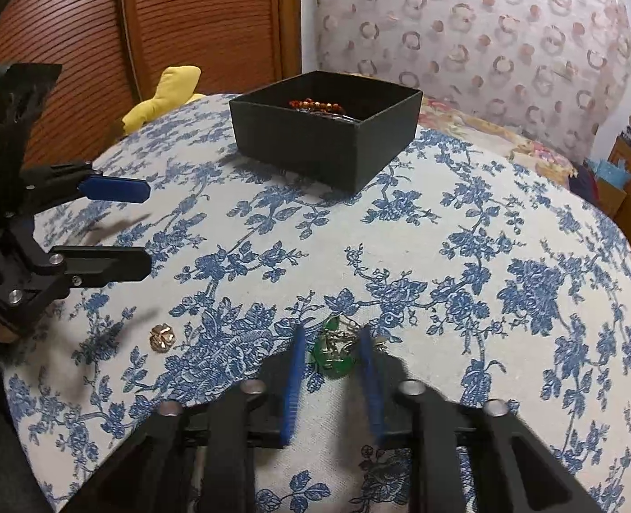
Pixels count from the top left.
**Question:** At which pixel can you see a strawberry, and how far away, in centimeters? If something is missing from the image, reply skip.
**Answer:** skip

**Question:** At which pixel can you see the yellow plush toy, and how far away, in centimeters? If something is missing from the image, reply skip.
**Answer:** (167, 97), 52.9 cm

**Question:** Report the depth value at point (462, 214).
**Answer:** 18.3 cm

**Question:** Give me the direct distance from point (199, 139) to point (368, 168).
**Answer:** 21.0 cm

